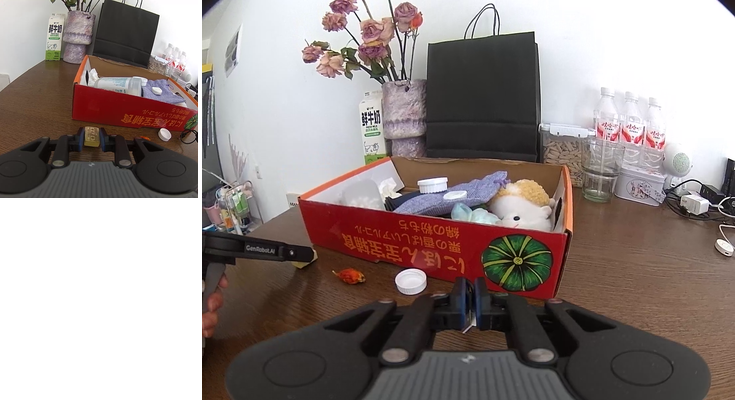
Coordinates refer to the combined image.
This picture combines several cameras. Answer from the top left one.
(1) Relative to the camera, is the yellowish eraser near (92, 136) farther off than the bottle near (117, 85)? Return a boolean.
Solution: False
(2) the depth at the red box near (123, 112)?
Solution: About 18.6 cm.
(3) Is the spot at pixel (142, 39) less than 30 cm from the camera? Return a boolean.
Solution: False
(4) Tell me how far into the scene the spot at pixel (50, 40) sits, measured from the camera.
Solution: About 43.2 cm.
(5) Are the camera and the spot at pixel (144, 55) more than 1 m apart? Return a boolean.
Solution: False
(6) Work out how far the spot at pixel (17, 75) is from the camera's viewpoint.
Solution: About 61.5 cm.
